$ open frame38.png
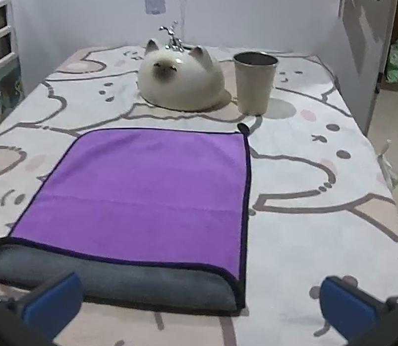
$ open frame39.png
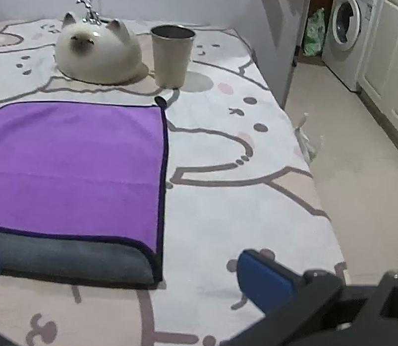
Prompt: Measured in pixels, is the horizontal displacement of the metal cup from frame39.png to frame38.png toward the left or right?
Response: right

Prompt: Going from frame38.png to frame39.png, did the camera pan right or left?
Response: right

